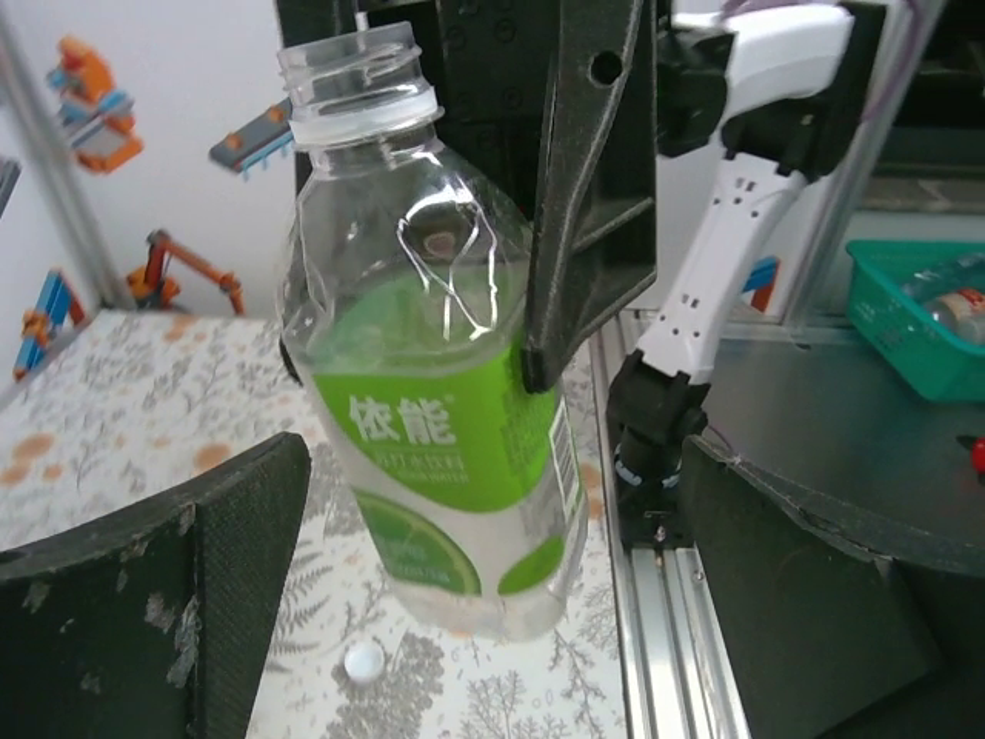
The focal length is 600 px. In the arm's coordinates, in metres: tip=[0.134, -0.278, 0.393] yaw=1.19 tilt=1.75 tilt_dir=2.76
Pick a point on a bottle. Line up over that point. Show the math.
Bottle: pixel (402, 296)
Going straight down, the gripper lands at: (491, 446)
Error right in the image ≈ -0.017 m
Error up in the image ≈ 0.006 m
Image right, in the arm's axes = (cos(yaw), sin(yaw)) = (cos(1.19), sin(1.19)) = (0.372, 0.928)
Image up, in the arm's axes = (-sin(yaw), cos(yaw)) = (-0.928, 0.372)
Move = error right × image right + error up × image up = -0.017 × (0.372, 0.928) + 0.006 × (-0.928, 0.372) = (-0.012, -0.014) m
New position = tip + move = (0.134, -0.278) + (-0.012, -0.014) = (0.122, -0.292) m
Length of the move = √((-0.012)² + (-0.014)²) = 0.018 m
Already lined up (within 0.02 m)? 0.018 < 0.02, so yes
